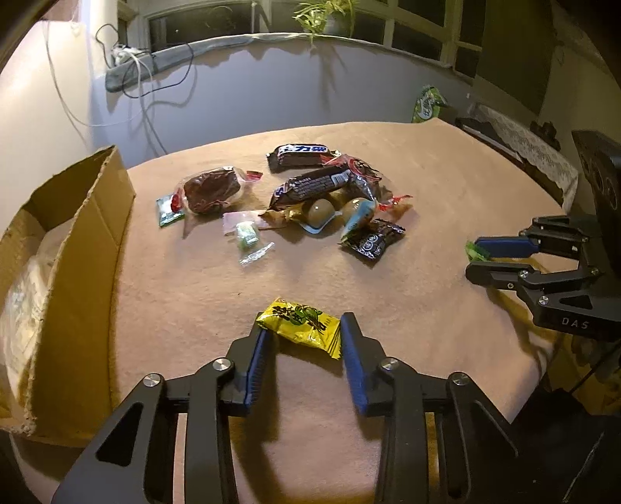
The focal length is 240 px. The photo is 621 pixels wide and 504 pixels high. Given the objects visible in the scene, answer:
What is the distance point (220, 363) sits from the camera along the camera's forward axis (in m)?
0.075

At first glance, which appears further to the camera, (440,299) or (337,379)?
(440,299)

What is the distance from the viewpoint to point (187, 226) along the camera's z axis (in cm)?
17.8

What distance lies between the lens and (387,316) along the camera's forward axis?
13.0cm

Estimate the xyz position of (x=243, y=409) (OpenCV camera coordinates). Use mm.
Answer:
(-20, 48, 62)

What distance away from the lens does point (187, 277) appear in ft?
0.476

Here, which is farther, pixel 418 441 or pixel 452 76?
pixel 452 76

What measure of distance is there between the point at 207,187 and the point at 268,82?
2.011ft

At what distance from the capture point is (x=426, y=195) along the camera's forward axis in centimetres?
21.8

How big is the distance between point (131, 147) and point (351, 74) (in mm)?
748

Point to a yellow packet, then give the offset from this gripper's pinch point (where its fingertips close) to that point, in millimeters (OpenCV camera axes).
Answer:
[301,326], offset (-2, -3, -21)

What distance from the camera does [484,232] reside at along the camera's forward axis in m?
0.183

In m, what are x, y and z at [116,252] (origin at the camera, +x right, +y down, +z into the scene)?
(-0.155, -0.004, 0.152)

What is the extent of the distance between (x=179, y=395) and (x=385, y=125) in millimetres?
457

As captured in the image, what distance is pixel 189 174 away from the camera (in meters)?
0.234

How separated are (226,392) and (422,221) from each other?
0.192 m

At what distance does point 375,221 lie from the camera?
0.593 feet

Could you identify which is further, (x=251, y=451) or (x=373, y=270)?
(x=373, y=270)
